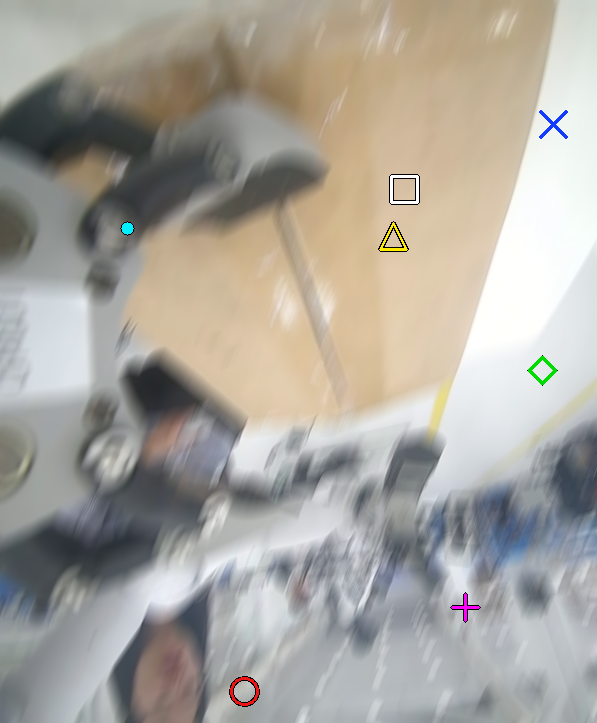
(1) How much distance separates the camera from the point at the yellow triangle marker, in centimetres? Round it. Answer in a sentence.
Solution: Along the camera's viewing axis, the point at the yellow triangle marker is 15 cm out.
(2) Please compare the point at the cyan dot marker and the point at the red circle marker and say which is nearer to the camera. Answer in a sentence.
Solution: Depth-wise, of the point at the cyan dot marker and the point at the red circle marker, the nearer is the point at the cyan dot marker.
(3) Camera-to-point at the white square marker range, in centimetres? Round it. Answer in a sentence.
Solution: The camera is separated from the point at the white square marker by 13 cm.
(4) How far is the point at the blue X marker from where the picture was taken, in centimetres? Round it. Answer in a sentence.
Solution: The camera is separated from the point at the blue X marker by 26 cm.
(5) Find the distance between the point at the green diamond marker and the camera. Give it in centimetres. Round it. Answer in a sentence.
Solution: The distance between the lens and the point at the green diamond marker is 217 cm.
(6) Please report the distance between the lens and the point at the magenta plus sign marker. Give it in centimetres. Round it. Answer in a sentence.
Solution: The point at the magenta plus sign marker appears at a camera distance of 602 cm.
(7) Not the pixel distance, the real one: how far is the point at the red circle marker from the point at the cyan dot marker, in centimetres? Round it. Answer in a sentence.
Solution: The straight-line distance between the point at the red circle marker and the point at the cyan dot marker is 741 cm.
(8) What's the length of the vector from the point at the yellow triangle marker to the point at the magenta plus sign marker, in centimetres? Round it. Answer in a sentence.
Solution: Measured point to point, the point at the yellow triangle marker and the point at the magenta plus sign marker are 856 cm apart.
